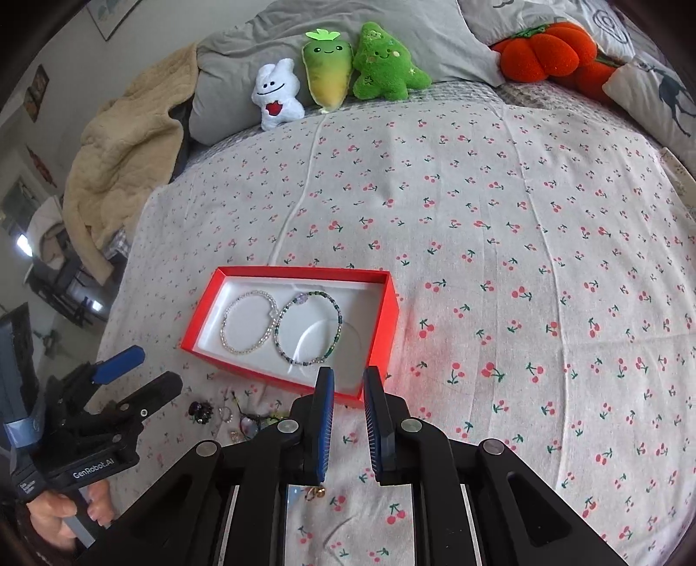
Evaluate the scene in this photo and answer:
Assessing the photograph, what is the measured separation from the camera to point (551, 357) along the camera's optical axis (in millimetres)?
163

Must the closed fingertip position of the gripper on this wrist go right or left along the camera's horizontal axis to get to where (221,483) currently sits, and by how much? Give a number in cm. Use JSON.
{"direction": "left", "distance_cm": 3.9}

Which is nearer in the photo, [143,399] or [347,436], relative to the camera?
[143,399]

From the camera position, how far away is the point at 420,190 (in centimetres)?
28.4

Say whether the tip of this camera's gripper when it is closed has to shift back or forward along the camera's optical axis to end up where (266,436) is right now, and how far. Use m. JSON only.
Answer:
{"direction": "back", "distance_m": 0.059}

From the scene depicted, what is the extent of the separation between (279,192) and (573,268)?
1.282ft

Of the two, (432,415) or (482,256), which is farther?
(482,256)

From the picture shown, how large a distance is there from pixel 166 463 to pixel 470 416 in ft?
1.01

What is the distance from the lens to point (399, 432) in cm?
7.4

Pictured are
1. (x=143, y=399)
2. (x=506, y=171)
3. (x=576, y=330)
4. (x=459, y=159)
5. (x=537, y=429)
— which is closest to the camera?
(x=143, y=399)

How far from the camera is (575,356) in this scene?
0.504 ft

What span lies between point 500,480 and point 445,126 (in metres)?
0.40

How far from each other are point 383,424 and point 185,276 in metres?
0.39

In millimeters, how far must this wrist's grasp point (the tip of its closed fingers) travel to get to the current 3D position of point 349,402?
44

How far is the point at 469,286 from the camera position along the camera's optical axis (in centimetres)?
21.6

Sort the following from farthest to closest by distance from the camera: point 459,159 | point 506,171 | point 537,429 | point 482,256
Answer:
point 459,159
point 506,171
point 482,256
point 537,429

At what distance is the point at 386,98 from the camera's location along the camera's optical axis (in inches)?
17.05

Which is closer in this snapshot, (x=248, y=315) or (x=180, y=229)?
(x=248, y=315)

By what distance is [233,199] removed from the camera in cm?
39.9

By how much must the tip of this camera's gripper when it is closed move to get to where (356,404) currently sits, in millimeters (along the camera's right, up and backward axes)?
(4, -28, -39)

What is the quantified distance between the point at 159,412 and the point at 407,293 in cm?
31.7

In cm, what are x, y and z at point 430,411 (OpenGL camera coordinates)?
(5.9, -7.6, -17.7)

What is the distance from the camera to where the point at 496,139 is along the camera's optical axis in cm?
26.8

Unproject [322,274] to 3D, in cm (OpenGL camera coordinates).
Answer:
(-2.2, 2.5, -21.2)

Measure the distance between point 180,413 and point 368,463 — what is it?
0.699 feet

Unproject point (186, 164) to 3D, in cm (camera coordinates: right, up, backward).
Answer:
(-55.5, 48.2, -69.5)

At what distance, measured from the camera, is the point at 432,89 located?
1.435 feet
